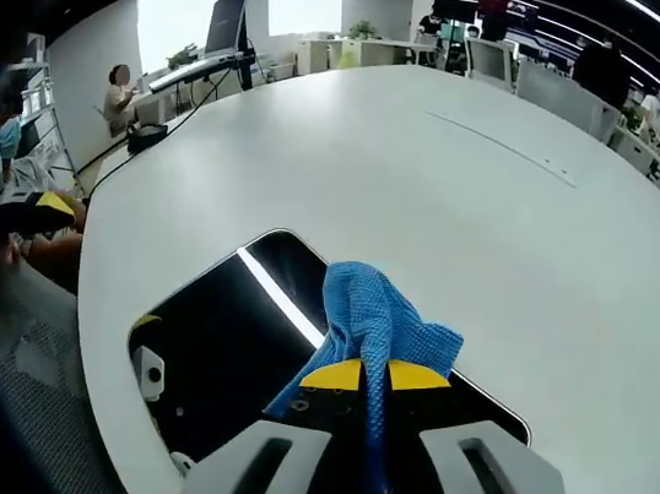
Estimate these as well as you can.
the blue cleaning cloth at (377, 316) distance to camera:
11.7 cm
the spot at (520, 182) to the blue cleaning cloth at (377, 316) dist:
26.7 cm
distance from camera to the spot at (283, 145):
31.2 cm
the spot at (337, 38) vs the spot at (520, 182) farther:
The spot at (337, 38)
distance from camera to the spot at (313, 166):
26.9 cm
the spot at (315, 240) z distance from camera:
19.4 cm
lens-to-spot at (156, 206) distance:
24.7 cm
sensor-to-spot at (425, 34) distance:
281.5 cm
